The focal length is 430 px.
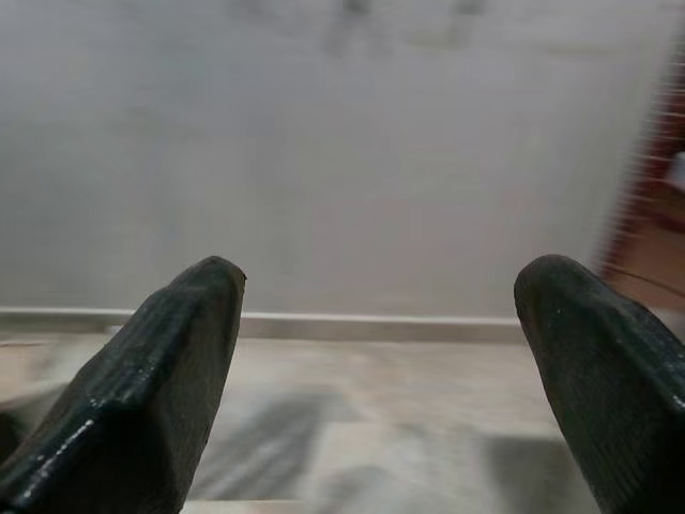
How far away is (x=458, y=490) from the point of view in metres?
0.953

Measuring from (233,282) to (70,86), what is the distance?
44.64 inches

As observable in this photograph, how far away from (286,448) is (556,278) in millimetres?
1061

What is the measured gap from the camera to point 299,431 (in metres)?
1.068

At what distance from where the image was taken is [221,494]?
0.943m

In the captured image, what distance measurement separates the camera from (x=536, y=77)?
0.973 m

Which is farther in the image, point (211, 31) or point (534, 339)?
point (211, 31)

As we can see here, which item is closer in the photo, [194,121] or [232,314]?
[232,314]

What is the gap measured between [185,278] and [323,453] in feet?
3.436

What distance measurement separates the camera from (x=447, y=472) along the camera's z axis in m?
0.987

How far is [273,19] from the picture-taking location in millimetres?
919

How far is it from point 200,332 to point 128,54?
3.545 ft

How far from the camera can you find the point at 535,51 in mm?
949

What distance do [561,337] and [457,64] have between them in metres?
1.009

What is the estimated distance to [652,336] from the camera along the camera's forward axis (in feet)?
0.213

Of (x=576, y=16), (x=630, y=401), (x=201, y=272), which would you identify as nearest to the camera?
(x=630, y=401)

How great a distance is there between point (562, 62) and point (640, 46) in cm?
16.7

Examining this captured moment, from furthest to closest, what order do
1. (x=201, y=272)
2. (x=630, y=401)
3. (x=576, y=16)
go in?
(x=576, y=16) > (x=201, y=272) > (x=630, y=401)

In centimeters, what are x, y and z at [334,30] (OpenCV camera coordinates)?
(-2.1, -48.9, 92.9)

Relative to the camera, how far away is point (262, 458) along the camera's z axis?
3.299 feet

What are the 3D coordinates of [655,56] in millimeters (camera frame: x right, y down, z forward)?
(692, -445, 952)

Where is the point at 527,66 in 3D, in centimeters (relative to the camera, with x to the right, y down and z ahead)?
(41.3, -42.6, 96.3)

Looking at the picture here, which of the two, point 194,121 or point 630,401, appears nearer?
point 630,401
